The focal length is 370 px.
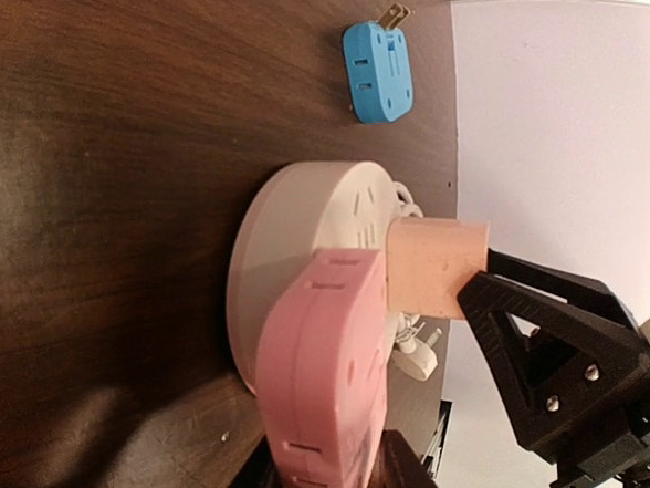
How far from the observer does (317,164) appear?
130mm

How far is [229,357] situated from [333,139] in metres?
0.11

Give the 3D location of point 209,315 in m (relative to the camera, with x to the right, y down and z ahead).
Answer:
(-0.036, 0.022, 0.109)

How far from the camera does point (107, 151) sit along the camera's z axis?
7.6 centimetres

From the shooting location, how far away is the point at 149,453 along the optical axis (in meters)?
0.09

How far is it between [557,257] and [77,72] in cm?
58.4

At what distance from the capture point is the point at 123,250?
0.268 ft

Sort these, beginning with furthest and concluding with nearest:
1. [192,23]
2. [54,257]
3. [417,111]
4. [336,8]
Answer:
[417,111] → [336,8] → [192,23] → [54,257]

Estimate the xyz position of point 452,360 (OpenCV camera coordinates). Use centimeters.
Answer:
(21.1, 19.1, 57.1)

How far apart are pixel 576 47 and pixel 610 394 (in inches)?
22.70

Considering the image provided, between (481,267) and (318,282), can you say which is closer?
(318,282)

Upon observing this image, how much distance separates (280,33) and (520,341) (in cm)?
16.1

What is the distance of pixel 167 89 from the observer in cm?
8.8

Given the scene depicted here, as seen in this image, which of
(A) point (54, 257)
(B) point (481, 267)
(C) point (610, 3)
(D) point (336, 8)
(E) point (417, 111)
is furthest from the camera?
(C) point (610, 3)

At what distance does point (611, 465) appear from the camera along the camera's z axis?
0.10m

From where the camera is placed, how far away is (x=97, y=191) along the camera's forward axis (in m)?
0.07

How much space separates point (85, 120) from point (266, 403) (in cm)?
7.2

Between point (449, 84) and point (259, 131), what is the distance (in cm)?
39.3

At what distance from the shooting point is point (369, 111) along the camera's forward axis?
18.7 cm

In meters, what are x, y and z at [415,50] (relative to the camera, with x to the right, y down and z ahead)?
(0.078, -0.170, 0.290)

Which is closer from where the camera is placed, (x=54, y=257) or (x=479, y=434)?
(x=54, y=257)

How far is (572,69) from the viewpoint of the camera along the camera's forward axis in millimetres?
448

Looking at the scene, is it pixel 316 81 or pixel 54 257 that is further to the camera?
pixel 316 81
